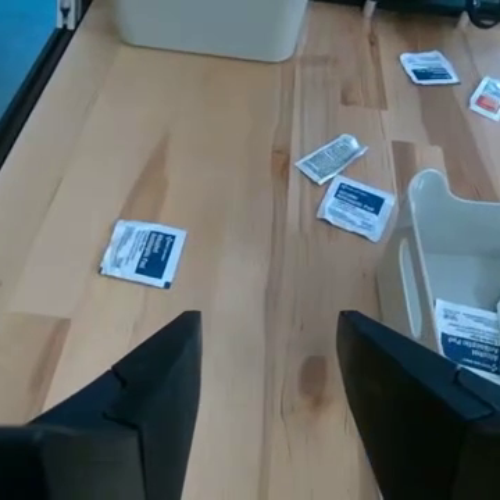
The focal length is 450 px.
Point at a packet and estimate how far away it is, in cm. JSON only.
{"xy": [143, 252], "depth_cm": 31.6}
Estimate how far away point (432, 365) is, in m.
0.074
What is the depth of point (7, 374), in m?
0.266
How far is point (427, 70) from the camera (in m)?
0.452
